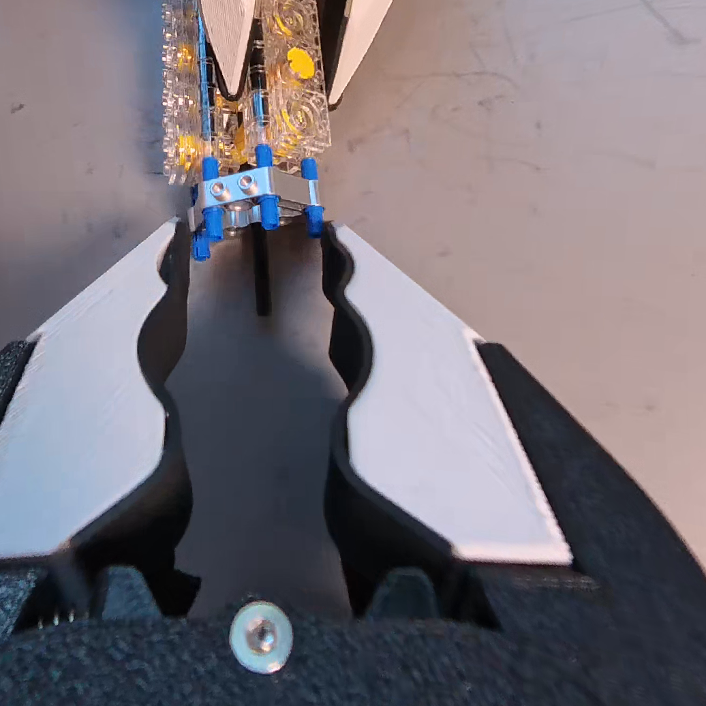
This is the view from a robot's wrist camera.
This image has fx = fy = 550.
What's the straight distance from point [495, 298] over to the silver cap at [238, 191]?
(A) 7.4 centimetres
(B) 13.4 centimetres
A

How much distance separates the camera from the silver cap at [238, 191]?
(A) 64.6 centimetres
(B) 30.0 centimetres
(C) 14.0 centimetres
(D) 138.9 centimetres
C

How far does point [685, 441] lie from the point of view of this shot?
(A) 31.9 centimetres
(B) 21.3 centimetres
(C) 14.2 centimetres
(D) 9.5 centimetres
C

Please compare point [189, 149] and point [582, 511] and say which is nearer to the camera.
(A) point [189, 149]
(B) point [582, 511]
B

